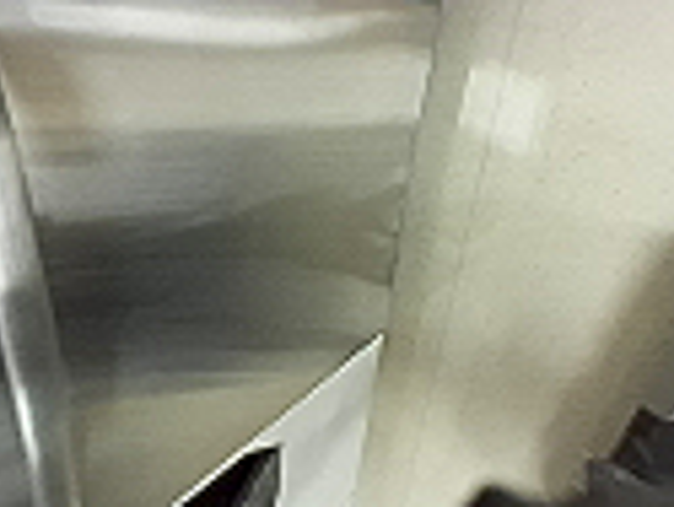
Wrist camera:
Operator: If you measured straight from the surface at (423, 391) to the pale floor seen at (552, 218) with a ruler, what would you get? Reply in plain English.
Robot: The vector from the surface at (423, 391) to the pale floor seen at (552, 218) has a length of 20.1 inches.
Operator: I'd like to know the distance between the surface at (439, 461) and the surface at (638, 213). Reply in plain English.
Robot: As the crow flies, the surface at (439, 461) to the surface at (638, 213) is 28.7 inches.
Operator: Can you tell how far the pale floor seen at (552, 218) is from the camera? Reply in plain English.
Robot: In this image, the depth of the pale floor seen at (552, 218) is roughly 33.1 inches.
Operator: Of the surface at (477, 353) and the surface at (660, 56), which lies nearer to the camera? Reply in plain English.
Robot: Out of the surface at (477, 353) and the surface at (660, 56), closest to the camera is the surface at (660, 56).
Operator: camera to the surface at (439, 461) longer than camera to the surface at (547, 412)?
Robot: Yep
Operator: Need depth of the surface at (638, 213) from the camera. Reply in plain English.
Robot: The camera sees the surface at (638, 213) at a depth of 29.8 inches.
